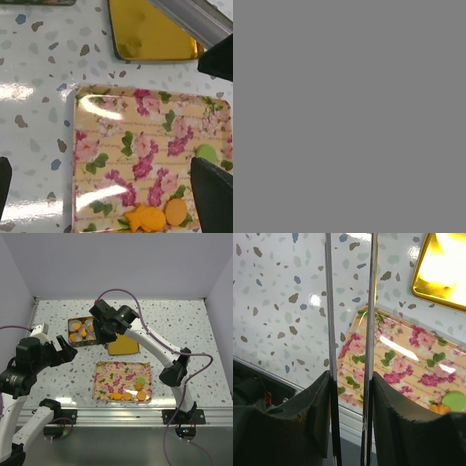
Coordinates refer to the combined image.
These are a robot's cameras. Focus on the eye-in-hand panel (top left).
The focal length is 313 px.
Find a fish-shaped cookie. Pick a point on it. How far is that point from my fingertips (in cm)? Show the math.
Where the fingertips would meet: at (99, 163), depth ~ 14.8 cm
Fish-shaped cookie: at (145, 218), depth ~ 44.7 cm
Ahead = object depth - fingertip depth = 44.7 - 14.8 = 29.9 cm
Right of the fingertips ~ 5.0 cm
Down from the fingertips ~ 13.0 cm
Straight-line distance = sqrt(ahead**2 + right**2 + down**2) = sqrt(29.9**2 + 5.0**2 + 13.0**2) = 33.0 cm
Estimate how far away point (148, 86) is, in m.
0.49
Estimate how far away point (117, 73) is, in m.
0.47
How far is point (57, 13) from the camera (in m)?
0.43
